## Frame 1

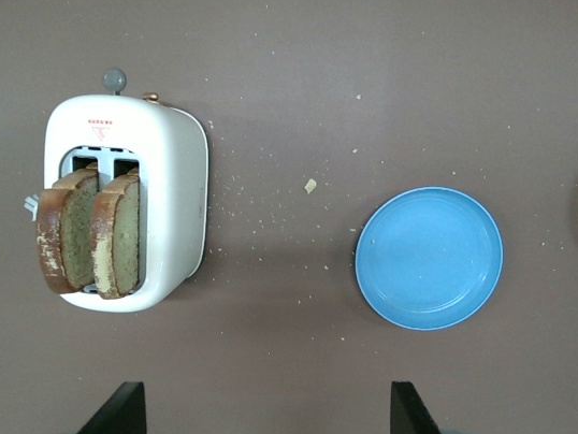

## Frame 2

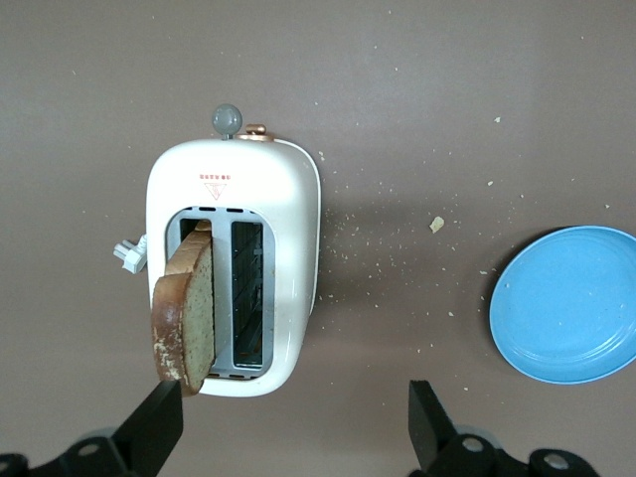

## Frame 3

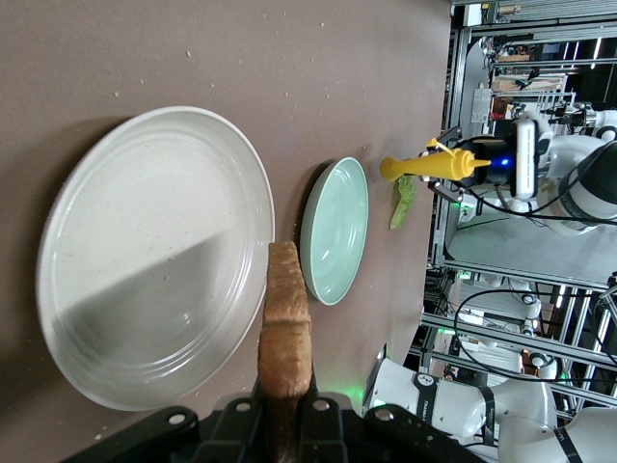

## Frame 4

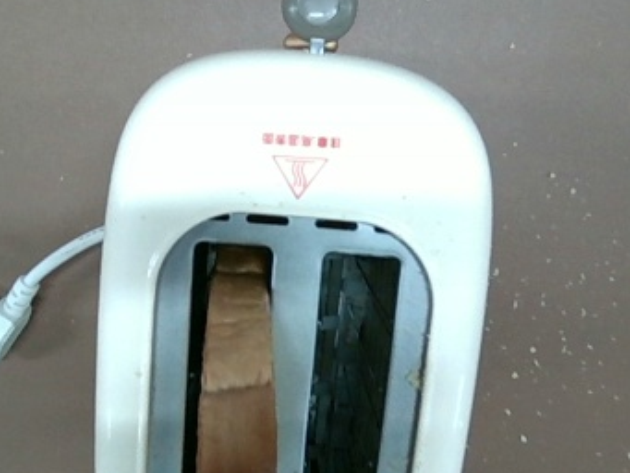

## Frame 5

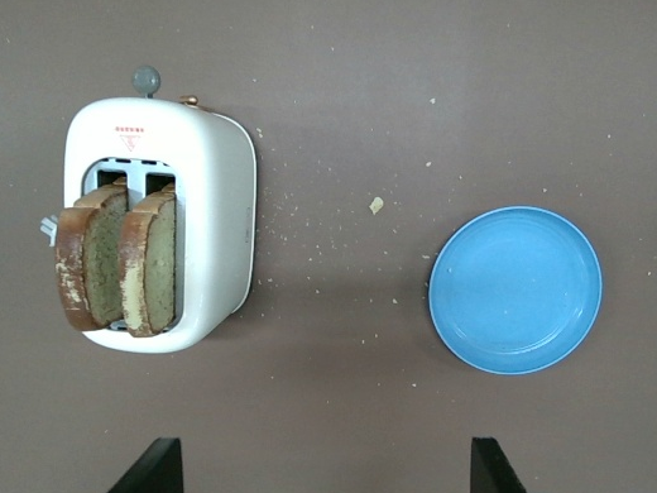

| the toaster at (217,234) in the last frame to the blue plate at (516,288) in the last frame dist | 0.346 m |
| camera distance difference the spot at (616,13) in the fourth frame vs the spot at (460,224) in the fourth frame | 0.148 m |
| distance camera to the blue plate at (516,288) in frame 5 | 0.562 m |
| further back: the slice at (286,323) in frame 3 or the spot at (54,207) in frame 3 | the spot at (54,207) in frame 3 |
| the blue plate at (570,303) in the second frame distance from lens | 0.461 m |
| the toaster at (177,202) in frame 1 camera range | 0.439 m |
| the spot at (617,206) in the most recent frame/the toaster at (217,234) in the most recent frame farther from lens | the spot at (617,206) in the most recent frame |
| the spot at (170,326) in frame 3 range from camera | 0.273 m |
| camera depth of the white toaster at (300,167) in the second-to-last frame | 0.221 m |
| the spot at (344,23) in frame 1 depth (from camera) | 0.536 m |
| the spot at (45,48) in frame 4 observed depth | 0.366 m |
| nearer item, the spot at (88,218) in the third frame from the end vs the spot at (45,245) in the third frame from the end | the spot at (45,245) in the third frame from the end |
